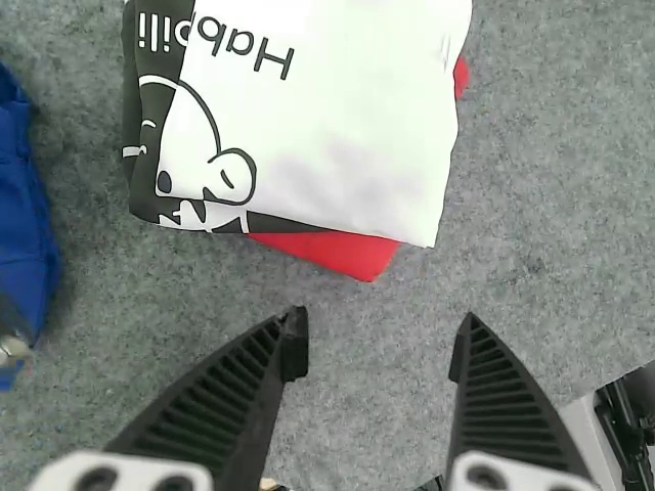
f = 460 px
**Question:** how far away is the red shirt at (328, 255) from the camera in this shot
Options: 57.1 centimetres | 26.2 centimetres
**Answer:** 26.2 centimetres

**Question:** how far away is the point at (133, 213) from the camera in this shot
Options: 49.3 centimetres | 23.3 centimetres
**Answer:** 23.3 centimetres

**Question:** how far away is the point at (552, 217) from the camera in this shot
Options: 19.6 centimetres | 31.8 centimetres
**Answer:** 31.8 centimetres

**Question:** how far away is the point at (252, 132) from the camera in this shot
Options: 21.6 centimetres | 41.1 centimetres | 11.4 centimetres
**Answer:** 21.6 centimetres

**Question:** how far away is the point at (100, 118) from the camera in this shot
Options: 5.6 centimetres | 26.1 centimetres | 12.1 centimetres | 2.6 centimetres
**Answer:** 26.1 centimetres

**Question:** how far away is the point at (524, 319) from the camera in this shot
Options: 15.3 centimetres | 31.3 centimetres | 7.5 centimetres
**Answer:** 31.3 centimetres

